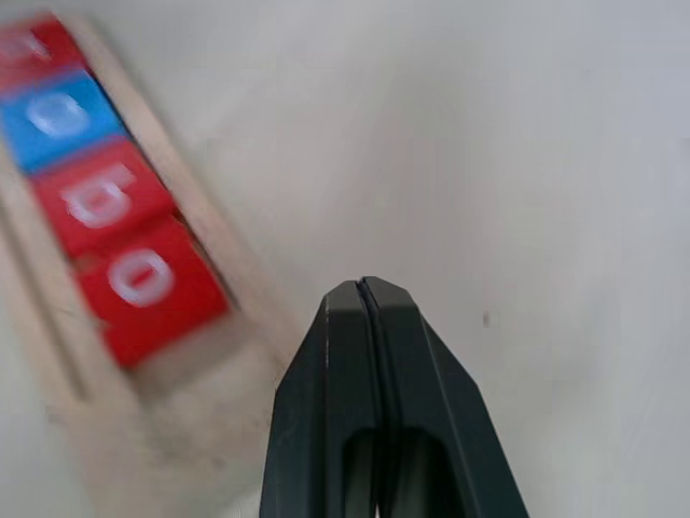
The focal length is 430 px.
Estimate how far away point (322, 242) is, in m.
0.146
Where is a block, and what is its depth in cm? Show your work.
Position in the image: (152, 291)
Edge pixels: (102, 321), (204, 261)
Size in pixels = sqrt((204 - 102)^2 + (321 - 261)^2) = 118 px
True size: about 3.1 cm
Distance from the camera = focal length * true size / size in pixels = 430 * 3.1 / 118 = 11.3 cm
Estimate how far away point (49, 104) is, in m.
0.145
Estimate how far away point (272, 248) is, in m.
0.140
